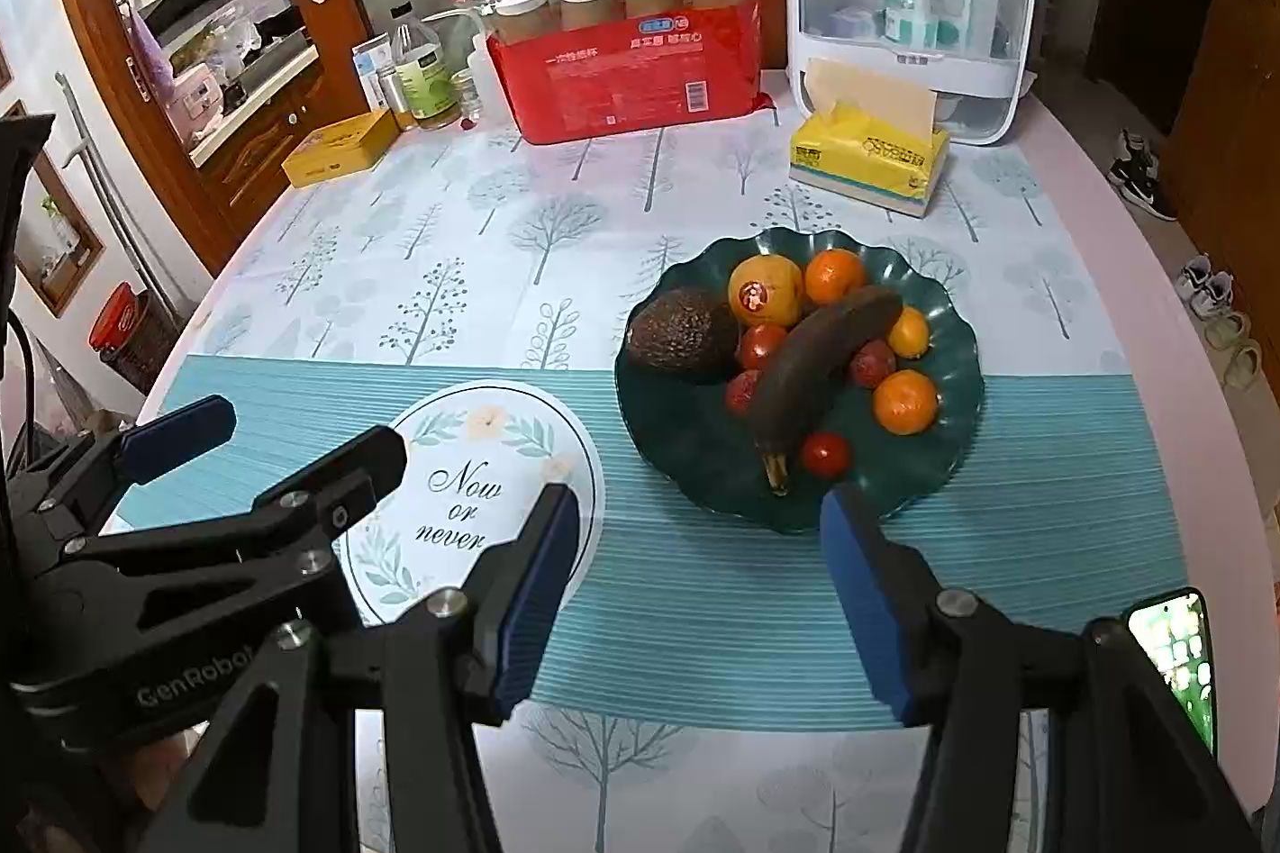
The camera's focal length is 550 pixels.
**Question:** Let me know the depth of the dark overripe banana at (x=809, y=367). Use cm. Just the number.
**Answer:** 30.3

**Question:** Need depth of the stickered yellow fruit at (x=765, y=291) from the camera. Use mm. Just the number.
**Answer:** 351

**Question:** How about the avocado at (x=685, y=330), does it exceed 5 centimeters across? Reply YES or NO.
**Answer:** YES.

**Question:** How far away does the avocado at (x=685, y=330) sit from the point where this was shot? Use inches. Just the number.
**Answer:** 12.8

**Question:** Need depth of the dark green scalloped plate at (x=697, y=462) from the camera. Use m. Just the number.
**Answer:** 0.319

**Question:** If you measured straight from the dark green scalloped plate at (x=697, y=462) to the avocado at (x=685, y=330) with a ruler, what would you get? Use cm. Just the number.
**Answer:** 7.8

